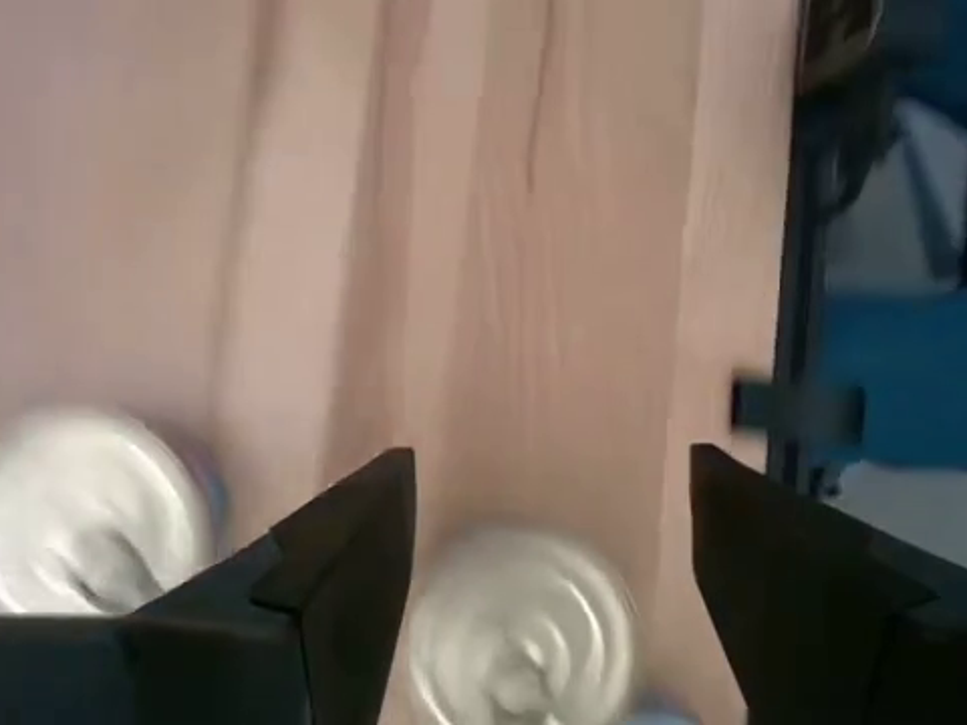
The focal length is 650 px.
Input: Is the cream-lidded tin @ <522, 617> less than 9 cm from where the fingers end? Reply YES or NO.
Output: NO
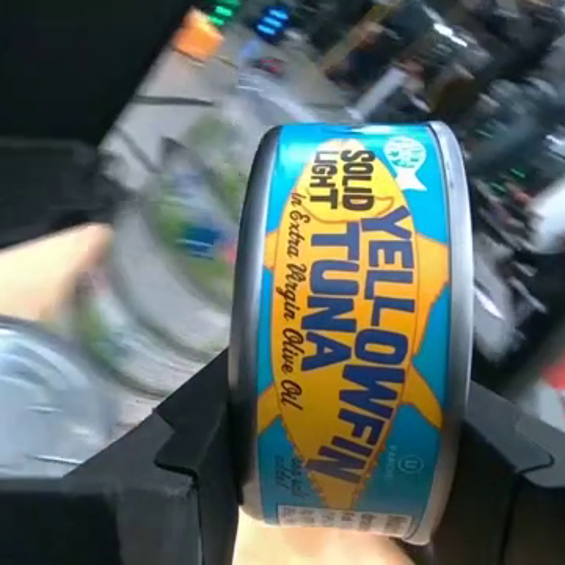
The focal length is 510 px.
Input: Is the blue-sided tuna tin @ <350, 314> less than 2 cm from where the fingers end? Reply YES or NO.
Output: NO
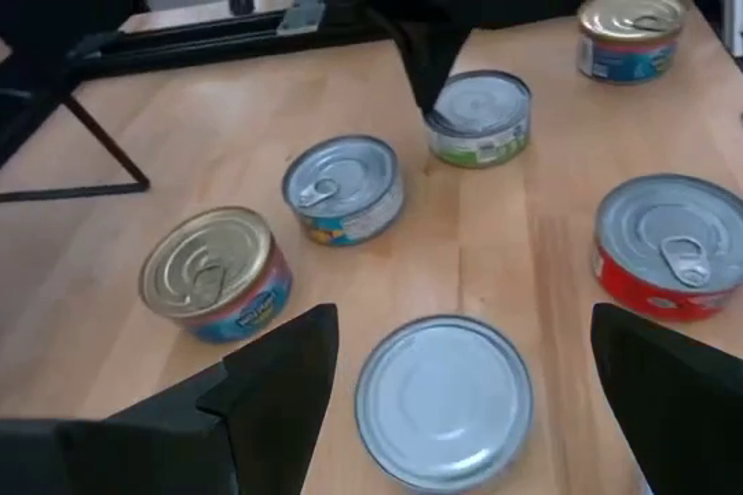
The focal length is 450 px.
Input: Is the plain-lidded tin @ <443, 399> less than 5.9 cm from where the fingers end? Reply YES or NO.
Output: NO
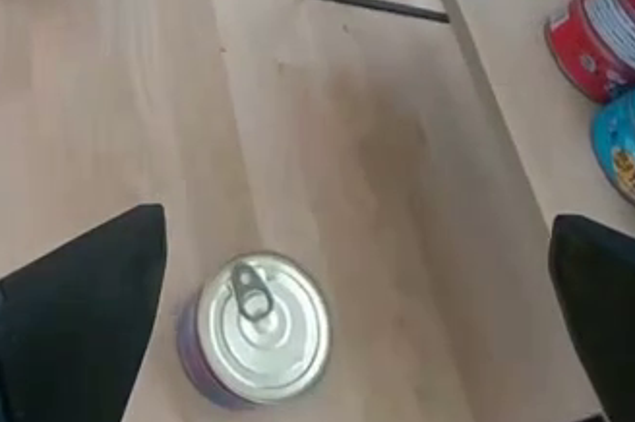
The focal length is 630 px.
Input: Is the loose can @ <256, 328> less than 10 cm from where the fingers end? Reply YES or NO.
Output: NO
